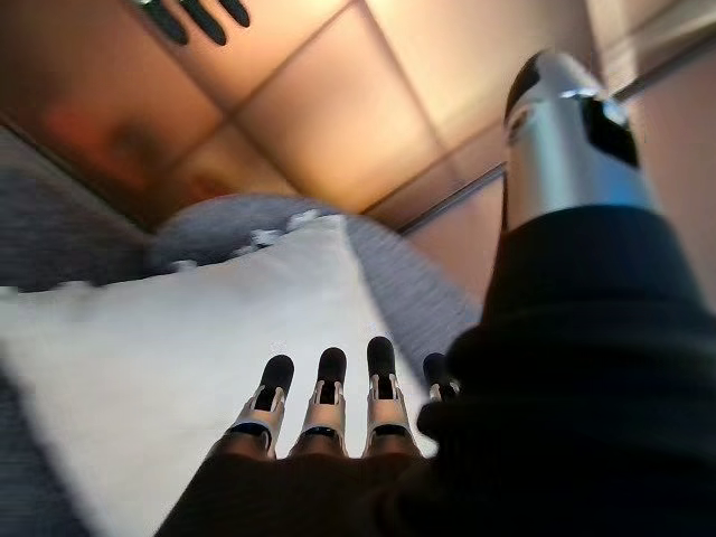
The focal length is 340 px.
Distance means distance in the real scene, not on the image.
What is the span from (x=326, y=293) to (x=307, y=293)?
0.023 m

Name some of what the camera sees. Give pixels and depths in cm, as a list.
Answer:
- cushion (168,357): 27.4 cm

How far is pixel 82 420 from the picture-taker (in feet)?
0.813

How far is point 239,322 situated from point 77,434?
0.445 feet

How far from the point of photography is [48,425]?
24.5cm

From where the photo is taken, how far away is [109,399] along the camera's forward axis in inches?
9.96

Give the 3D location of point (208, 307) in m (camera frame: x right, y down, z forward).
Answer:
(-0.132, 0.028, 0.307)

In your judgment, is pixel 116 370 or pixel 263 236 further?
pixel 263 236

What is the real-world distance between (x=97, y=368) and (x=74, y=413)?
33 millimetres

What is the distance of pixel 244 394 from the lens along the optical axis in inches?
11.41

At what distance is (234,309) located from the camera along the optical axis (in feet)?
1.032

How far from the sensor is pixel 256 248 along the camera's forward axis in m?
0.469

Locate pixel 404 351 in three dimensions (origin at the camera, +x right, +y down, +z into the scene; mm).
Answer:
(76, 120, 535)

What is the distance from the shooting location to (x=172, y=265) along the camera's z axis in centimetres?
46.2

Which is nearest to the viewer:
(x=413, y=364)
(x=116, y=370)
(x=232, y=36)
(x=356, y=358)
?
(x=116, y=370)

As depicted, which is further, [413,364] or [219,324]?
[413,364]

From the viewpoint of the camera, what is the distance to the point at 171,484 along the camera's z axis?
0.257 metres

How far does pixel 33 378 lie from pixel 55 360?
0.018m
